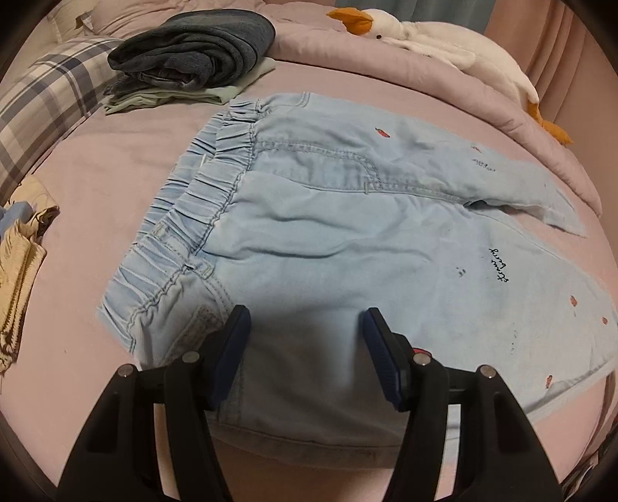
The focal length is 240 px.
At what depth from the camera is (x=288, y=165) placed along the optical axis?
16.4cm

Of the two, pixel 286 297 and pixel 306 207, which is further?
pixel 306 207

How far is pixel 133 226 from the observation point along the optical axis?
5.26 inches

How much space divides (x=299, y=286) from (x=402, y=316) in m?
0.06

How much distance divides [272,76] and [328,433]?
1.491 ft

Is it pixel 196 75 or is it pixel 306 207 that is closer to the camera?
pixel 306 207

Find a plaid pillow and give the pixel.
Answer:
(42, 96)

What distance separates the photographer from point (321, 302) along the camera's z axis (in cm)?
11.9

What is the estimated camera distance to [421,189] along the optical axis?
6.60 inches

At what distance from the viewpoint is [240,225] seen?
135 mm

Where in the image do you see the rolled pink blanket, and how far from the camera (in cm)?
[406,73], 35.2 cm

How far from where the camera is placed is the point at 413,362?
0.232 feet

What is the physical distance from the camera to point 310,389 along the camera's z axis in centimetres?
9.6

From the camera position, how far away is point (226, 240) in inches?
5.04

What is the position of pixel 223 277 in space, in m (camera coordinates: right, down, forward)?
(-0.046, 0.014, 0.119)

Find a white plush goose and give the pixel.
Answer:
(443, 42)

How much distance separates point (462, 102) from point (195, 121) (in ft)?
1.75

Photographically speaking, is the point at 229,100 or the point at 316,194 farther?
the point at 229,100

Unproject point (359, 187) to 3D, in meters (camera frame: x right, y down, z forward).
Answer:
(0.036, -0.045, 0.162)

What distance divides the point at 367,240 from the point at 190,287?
10.6 centimetres
